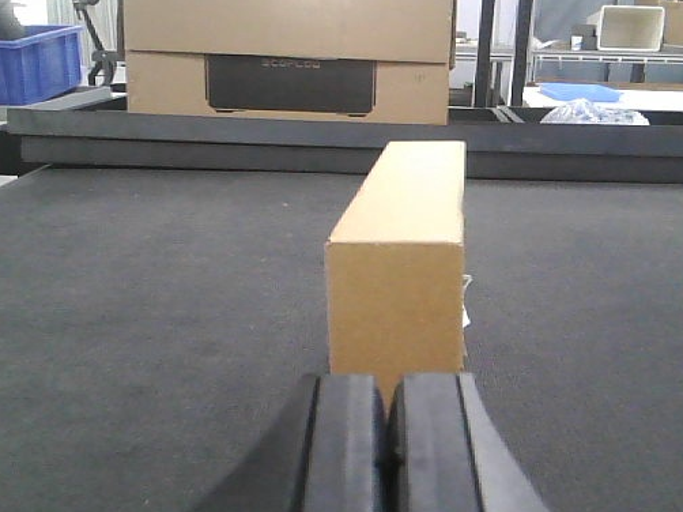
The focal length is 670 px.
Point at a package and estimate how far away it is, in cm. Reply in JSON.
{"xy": [397, 271], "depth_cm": 26.1}
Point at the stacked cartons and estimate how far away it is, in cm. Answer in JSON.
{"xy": [289, 40], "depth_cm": 96.3}
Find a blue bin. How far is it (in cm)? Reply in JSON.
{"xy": [17, 59], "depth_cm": 157.4}
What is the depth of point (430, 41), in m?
0.966
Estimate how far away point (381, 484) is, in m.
0.088
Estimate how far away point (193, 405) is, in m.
0.420
